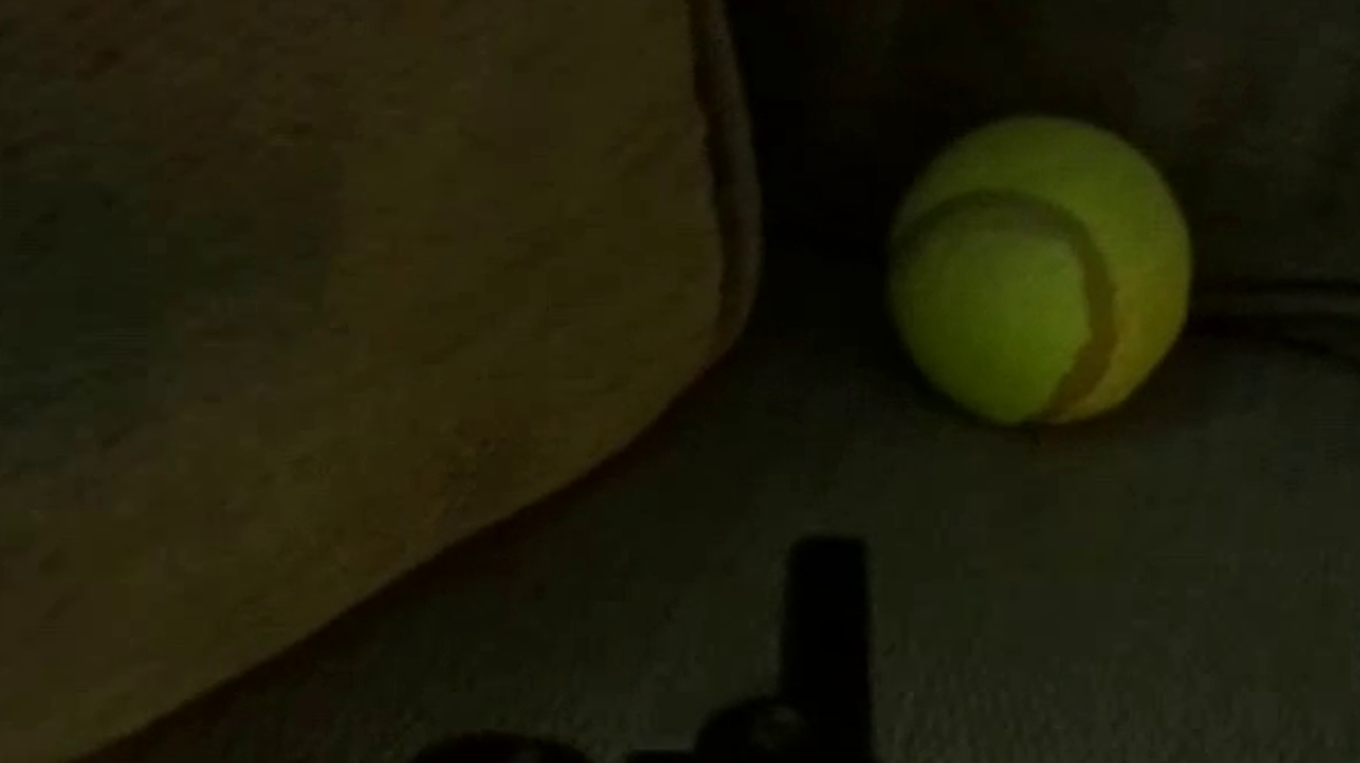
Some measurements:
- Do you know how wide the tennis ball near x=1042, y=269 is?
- I'd put it at 6.0 cm.
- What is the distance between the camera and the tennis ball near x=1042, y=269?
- That's 32.9 cm.
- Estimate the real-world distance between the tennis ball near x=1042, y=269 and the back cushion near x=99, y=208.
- Straight line: 19.0 cm.
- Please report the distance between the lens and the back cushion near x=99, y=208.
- About 18.5 cm.
